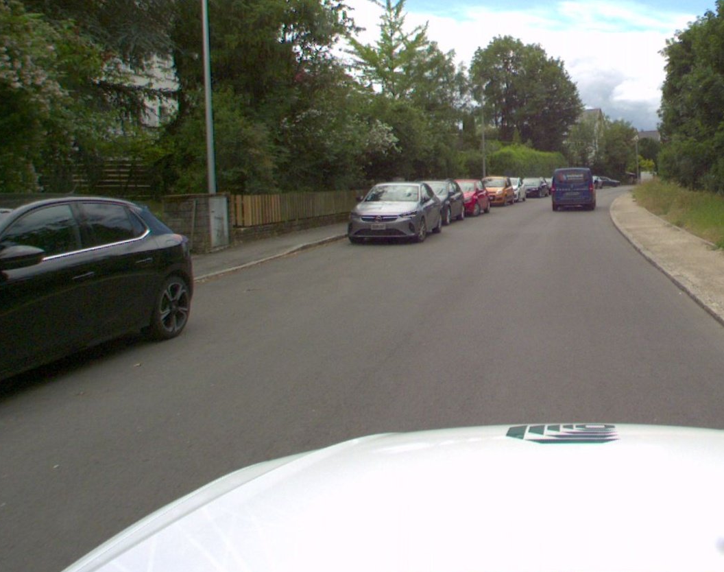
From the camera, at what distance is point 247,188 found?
56.8 ft

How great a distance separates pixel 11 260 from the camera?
551 centimetres

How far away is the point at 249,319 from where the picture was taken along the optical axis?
8.15m

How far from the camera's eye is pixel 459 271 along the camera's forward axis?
36.5ft

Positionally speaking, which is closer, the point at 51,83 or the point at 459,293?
the point at 459,293

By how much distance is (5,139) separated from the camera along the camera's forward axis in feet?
33.1

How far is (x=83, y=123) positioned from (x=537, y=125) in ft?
210

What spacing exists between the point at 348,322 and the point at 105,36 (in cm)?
1269

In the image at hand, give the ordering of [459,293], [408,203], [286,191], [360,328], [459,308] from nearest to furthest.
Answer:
[360,328] → [459,308] → [459,293] → [408,203] → [286,191]

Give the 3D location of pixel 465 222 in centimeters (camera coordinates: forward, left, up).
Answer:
(2238, -348, 203)

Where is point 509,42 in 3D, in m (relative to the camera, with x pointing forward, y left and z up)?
(72.05, -16.40, 27.16)

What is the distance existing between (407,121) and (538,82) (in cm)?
4281

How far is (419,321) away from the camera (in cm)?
725

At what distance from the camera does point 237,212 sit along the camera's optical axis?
16.3 meters

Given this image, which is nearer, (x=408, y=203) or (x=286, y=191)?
(x=408, y=203)

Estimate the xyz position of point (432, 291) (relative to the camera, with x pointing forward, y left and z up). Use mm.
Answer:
(9233, -977, -87)

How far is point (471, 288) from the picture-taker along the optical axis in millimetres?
9257

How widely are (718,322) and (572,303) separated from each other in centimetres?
192

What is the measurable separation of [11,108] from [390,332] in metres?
6.24

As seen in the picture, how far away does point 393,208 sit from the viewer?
1579 cm

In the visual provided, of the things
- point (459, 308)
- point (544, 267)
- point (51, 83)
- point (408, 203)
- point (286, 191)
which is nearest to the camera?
point (459, 308)

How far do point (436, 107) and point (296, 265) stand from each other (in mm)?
26192

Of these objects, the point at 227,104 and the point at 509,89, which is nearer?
the point at 227,104
